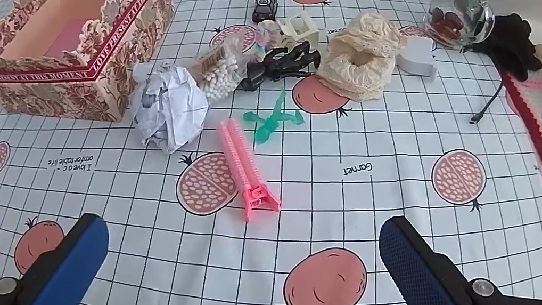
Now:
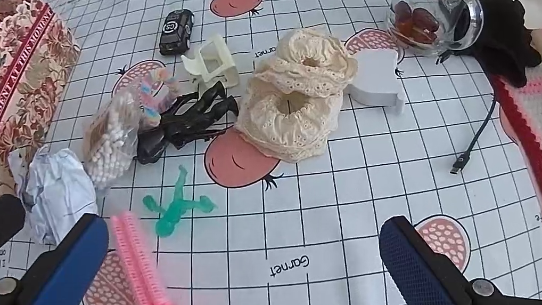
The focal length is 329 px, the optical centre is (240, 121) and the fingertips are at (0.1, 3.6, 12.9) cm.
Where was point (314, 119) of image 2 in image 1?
[377, 70]
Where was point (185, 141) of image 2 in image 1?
[281, 76]
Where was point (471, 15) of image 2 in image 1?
[486, 16]
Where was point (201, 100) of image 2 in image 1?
[292, 51]
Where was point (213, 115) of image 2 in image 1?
[302, 63]
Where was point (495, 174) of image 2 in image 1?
[502, 131]
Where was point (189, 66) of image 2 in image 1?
[282, 28]
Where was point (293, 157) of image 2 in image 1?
[360, 97]
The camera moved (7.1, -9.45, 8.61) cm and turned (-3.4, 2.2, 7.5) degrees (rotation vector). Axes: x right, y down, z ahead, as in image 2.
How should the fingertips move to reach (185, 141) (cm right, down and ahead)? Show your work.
In image 1: (281, 76)
Lens distortion: small
Without the rotation = (281, 76) rotated by (3.4, -2.2, -7.5) degrees = (261, 52)
Parallax in y = 52 - 141 = -89 px
Pixels from centre = 52 - 121 = -69 px
Depth = (focal length × move down - pixels from centre × move ahead) / parallax = (329 × (-9.45) - (-69) × 8.61) / (-89) = (-3109.05 - (-594.09)) / (-89) = -2514.96 / (-89) = 28.3 cm
Right of the camera = (x - centre x) × depth / focal length = (185 - 240) × 28.3 / 329 = -4.7 cm
Down from the camera = (y - centre y) × depth / focal length = (141 - 121) × 28.3 / 329 = 1.7 cm
Offset = (right, down, depth) - fingertips = (-4.7, 1.7, 28.3) - (0.1, 3.6, 12.9) = (-4.8, -1.9, 15.4) cm
Would the fingertips close on that exact spot? no
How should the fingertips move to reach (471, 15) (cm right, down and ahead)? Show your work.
In image 1: (486, 16)
Lens distortion: too large to triangulate
Depth by eye ≈ 22.1 cm
Right of the camera ≈ 19.9 cm
Down from the camera ≈ -9.1 cm
Offset = (right, down, depth) - fingertips = (19.9, -9.1, 22.1) - (0.1, 3.6, 12.9) = (19.8, -12.7, 9.2) cm
Would the fingertips close on that exact spot? no
